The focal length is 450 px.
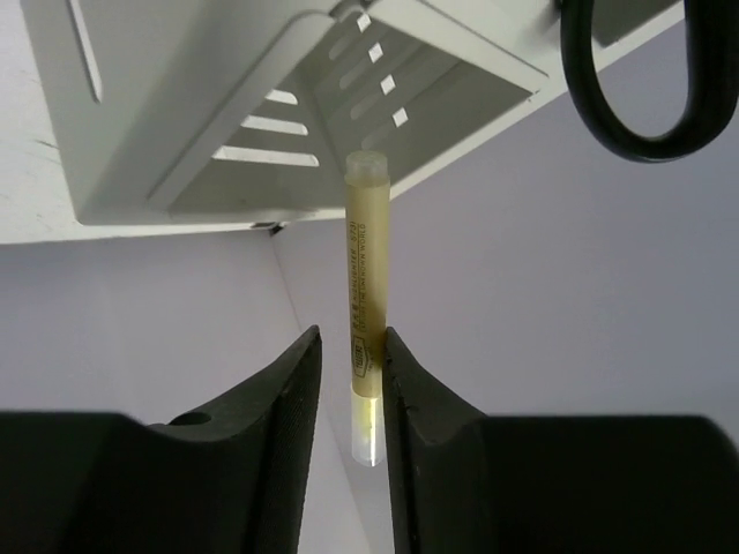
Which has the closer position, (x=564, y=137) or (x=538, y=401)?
(x=564, y=137)

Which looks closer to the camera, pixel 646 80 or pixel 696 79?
pixel 696 79

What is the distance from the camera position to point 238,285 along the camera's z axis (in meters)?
0.605

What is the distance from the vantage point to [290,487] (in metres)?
0.096

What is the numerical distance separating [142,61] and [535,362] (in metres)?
0.422

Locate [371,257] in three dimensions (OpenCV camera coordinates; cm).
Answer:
(0.0, -0.7, 12.2)

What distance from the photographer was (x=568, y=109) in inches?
15.11

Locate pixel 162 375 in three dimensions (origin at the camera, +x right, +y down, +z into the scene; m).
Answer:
(-0.231, 0.102, 0.500)

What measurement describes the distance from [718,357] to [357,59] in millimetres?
351

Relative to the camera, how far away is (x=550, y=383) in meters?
0.427

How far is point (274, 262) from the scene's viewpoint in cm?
65.9

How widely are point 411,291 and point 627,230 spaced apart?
0.748 feet

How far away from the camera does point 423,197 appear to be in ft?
1.614

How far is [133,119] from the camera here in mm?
85

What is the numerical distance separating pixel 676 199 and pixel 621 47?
29.0 cm

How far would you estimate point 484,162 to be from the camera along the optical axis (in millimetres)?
441

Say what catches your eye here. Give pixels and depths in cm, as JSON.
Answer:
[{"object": "thin yellowish stick", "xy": [363, 277], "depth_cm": 12.5}]

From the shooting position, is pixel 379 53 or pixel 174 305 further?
pixel 174 305
